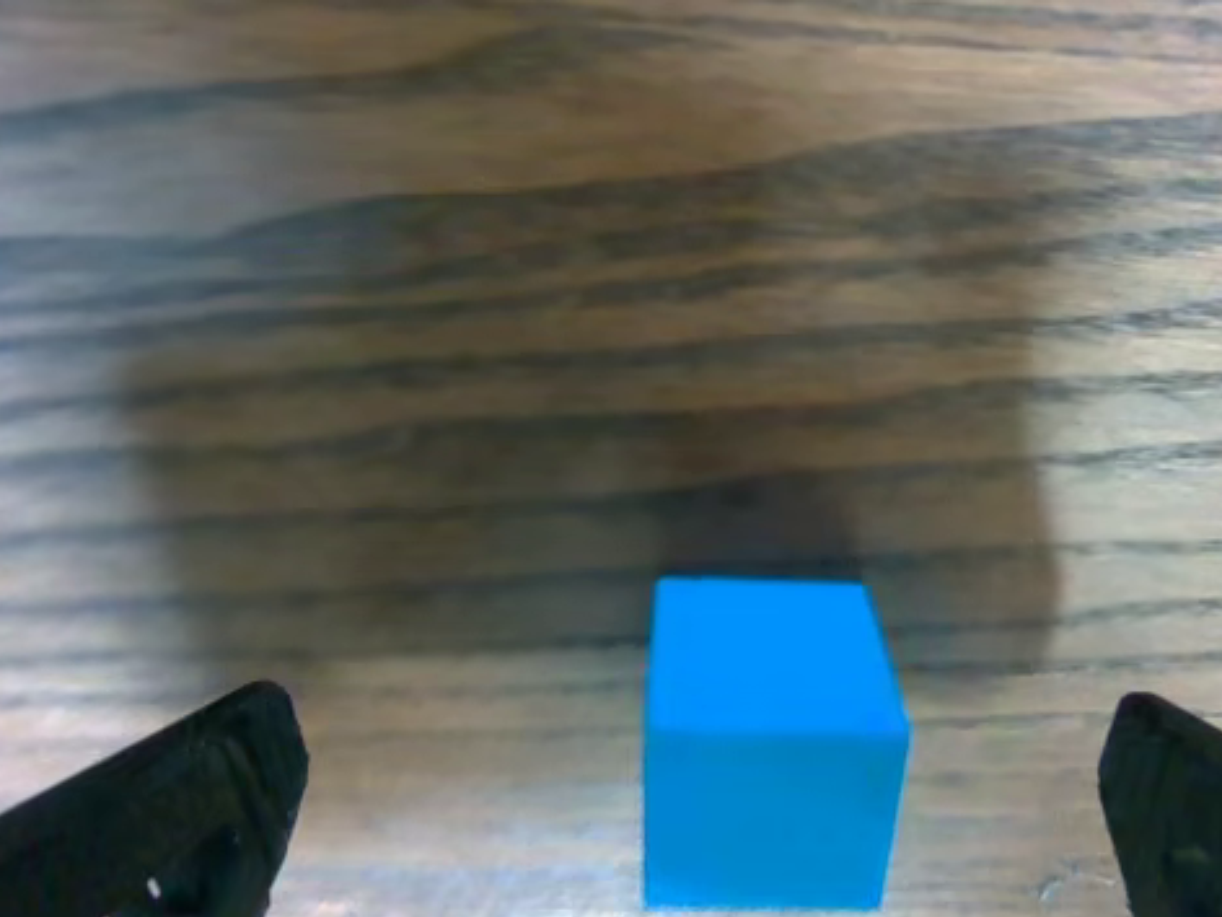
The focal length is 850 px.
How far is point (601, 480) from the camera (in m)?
0.098
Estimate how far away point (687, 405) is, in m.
0.094
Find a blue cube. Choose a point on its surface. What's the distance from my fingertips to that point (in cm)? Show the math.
Where the fingertips would meet: at (706, 726), depth ≈ 9.8 cm
Blue cube: at (772, 713), depth ≈ 7.9 cm
Ahead = object depth - fingertip depth = 7.9 - 9.8 = -1.9 cm
Right of the fingertips ≈ 0.6 cm
Down from the fingertips ≈ -0.7 cm
Total distance = √(ahead² + right² + down²) = √((-1.9)² + 0.6² + (-0.7)²) = 2.1 cm
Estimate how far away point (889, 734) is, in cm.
7.6
